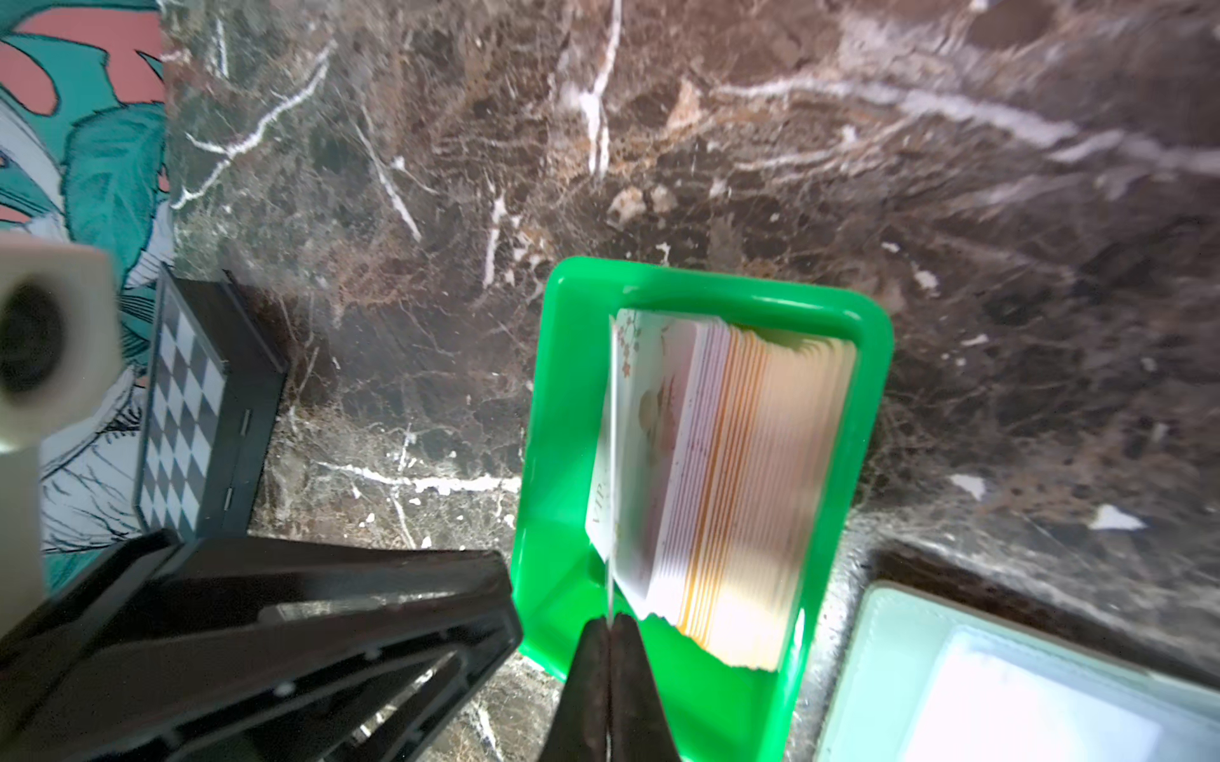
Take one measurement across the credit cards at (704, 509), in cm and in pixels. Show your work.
Actual size ≈ 8.7 cm
Endpoints: (683, 634), (736, 326)
Apparent size = √((736 - 683)² + (634 - 326)²) = 313 px
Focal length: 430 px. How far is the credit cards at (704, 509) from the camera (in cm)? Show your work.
Distance = focal length · actual size / apparent size = 430 · 8.7 / 313 = 12.0 cm
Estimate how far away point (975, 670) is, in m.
0.115
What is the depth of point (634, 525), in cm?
13.4
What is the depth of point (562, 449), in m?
0.156
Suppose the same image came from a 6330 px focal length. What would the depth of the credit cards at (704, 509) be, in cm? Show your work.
Distance = focal length · actual size / apparent size = 6330 · 8.7 / 313 = 175.9 cm
